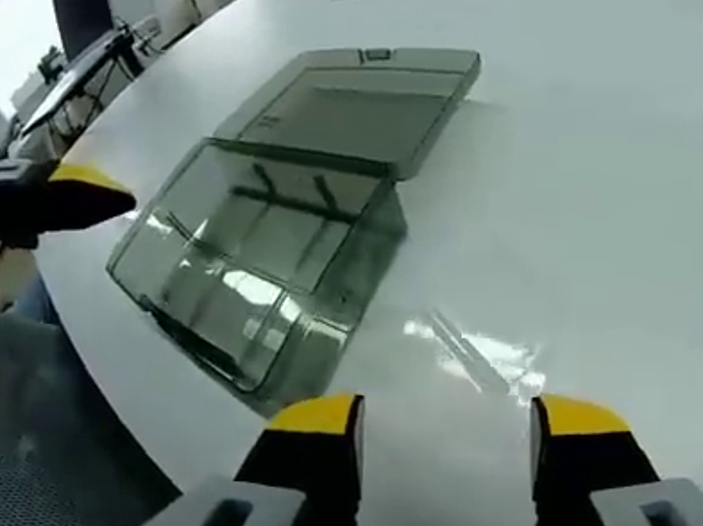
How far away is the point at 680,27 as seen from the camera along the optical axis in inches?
8.80

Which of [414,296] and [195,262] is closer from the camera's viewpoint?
[414,296]

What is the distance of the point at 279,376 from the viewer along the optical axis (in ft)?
0.444

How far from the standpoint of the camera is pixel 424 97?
0.825 feet

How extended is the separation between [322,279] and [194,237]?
16.2cm

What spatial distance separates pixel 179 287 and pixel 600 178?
27.5 cm

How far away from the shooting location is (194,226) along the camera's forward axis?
262 mm

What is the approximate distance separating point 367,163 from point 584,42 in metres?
0.257

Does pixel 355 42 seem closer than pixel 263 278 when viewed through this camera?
No

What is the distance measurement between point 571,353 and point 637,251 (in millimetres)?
65

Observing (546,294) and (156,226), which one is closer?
(546,294)

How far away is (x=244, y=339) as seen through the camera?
0.663 ft

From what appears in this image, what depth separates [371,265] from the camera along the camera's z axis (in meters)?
0.175

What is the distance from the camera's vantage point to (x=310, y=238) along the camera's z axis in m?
0.224

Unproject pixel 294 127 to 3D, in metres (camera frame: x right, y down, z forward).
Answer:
(-0.045, -0.098, 0.265)

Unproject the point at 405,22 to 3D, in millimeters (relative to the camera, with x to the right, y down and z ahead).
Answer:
(49, -270, 361)

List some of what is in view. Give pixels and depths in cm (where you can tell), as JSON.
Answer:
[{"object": "clear smoky box", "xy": [278, 235]}, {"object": "white table", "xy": [673, 154], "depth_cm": 16.2}]

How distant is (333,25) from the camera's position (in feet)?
1.371
